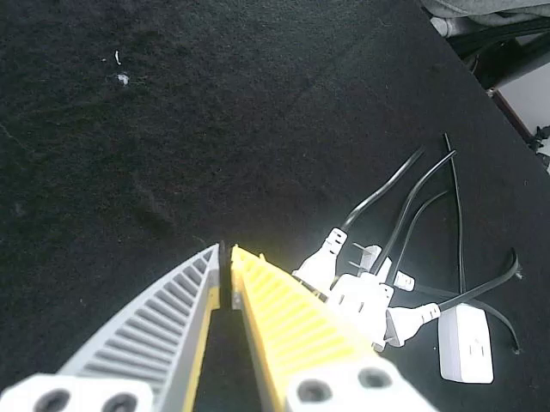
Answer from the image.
breadth of the white outlet block:
0.033 m
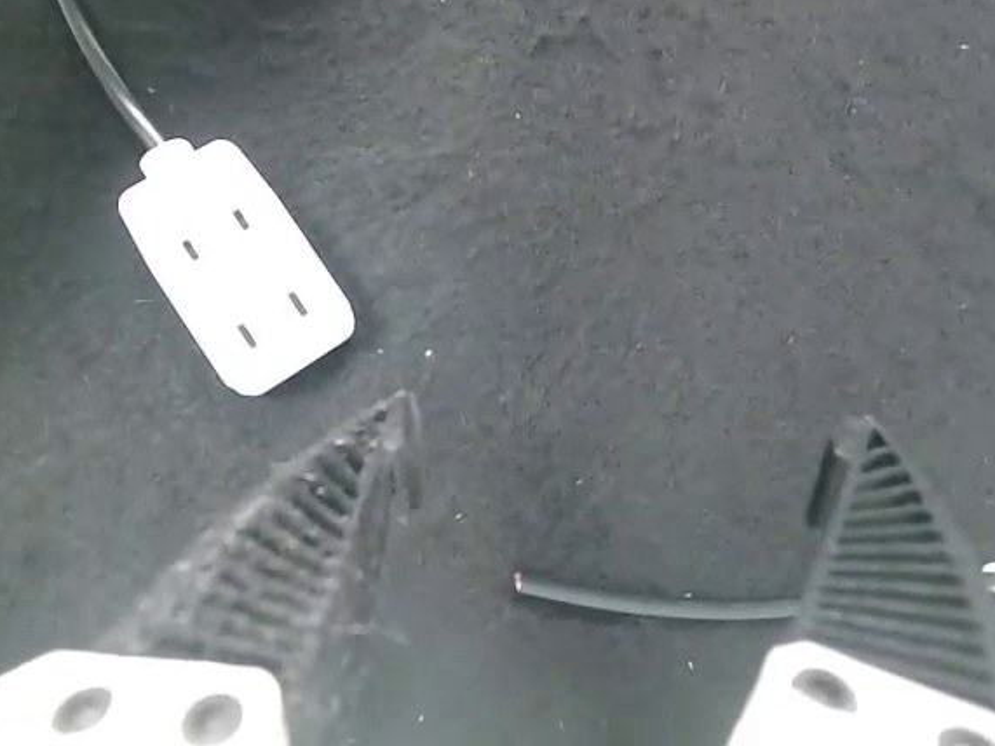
breadth of the white outlet socket:
0.031 m
